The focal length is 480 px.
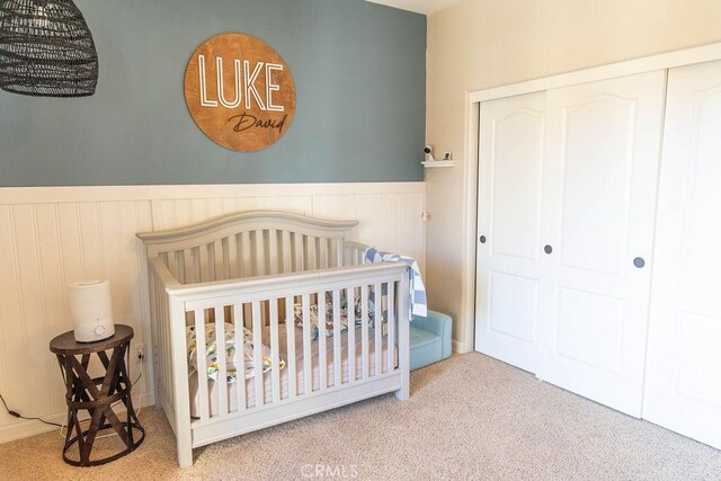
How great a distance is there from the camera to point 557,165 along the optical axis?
2877mm

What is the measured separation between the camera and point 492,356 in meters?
3.46

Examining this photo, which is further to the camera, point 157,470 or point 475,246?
point 475,246

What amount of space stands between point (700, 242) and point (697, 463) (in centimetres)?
102

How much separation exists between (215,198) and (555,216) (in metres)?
2.07

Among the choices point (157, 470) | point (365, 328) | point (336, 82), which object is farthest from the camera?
point (336, 82)

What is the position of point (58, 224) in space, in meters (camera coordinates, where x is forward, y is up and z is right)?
(2.45, 0.08, -1.55)

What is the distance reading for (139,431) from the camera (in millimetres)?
2473

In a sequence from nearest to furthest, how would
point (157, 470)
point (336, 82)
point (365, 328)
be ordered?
point (157, 470) → point (365, 328) → point (336, 82)

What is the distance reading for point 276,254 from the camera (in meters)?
3.04

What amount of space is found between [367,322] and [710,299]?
1.67 meters

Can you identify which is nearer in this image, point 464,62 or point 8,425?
point 8,425

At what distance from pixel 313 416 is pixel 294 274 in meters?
0.85

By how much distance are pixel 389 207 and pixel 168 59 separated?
1783 millimetres

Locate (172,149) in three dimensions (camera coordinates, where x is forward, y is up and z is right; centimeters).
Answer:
(272, 52, -107)

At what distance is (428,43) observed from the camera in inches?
143

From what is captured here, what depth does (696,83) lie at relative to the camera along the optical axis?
2248 millimetres

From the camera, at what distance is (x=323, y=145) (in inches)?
128

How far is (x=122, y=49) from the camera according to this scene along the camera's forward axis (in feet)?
8.28

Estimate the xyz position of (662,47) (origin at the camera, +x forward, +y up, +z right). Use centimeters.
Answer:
(232, 94, 148)

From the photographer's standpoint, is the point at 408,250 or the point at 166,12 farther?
the point at 408,250

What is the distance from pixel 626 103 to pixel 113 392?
3.00 m

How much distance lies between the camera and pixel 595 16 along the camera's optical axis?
2.58m
